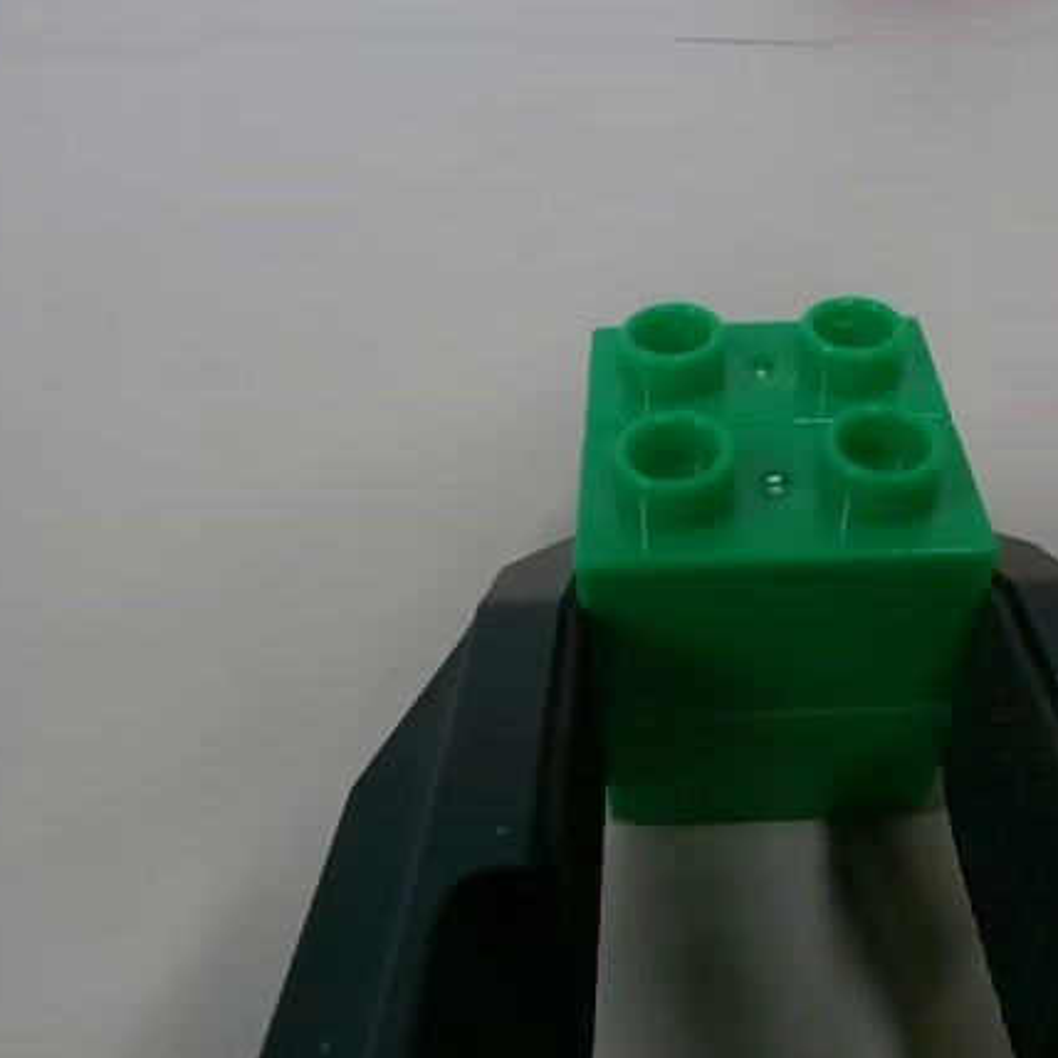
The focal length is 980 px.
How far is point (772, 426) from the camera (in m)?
0.087
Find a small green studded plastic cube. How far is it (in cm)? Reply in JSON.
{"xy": [787, 540], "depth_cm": 7.6}
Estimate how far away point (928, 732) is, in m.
0.090
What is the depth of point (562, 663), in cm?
7.2
